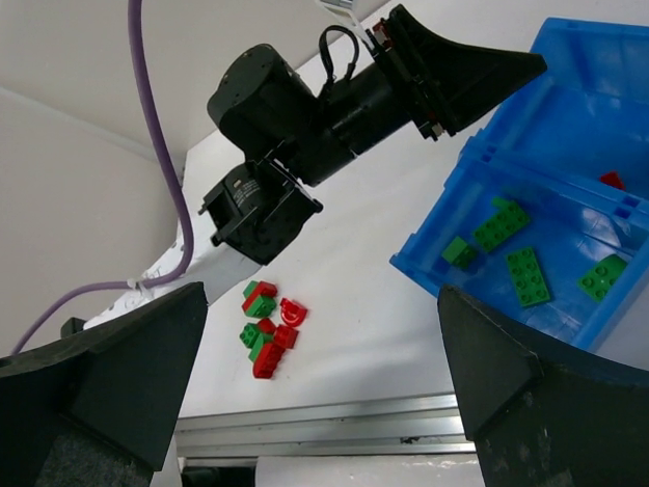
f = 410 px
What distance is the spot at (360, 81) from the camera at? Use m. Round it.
0.30 m

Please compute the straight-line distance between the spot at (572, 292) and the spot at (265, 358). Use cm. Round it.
45 cm

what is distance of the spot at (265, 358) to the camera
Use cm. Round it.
65 cm

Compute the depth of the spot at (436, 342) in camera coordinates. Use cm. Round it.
51 cm

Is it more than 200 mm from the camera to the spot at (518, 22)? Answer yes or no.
yes

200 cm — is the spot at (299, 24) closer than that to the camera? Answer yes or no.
yes

